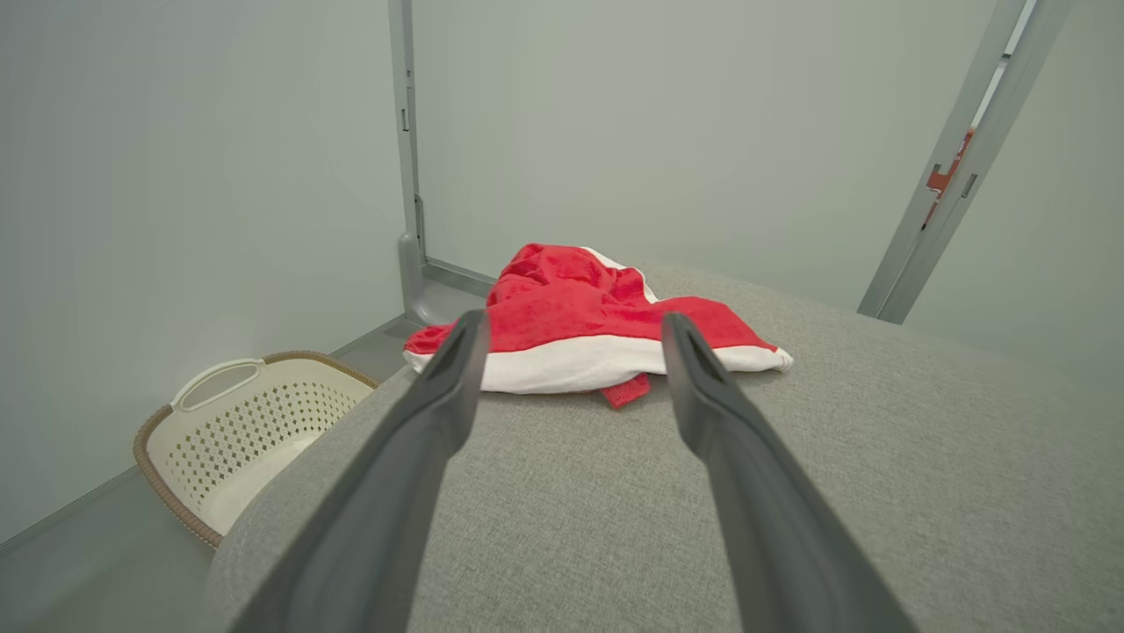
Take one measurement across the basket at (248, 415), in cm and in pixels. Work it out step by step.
Physical size ~ 26.1 cm
Edge pixels: (163, 502), (313, 351)
Size in pixels = sqrt((313 - 163)**2 + (502 - 351)**2) = 213 px
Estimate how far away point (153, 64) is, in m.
0.428
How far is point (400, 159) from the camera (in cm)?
75.6
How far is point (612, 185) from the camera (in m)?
0.851
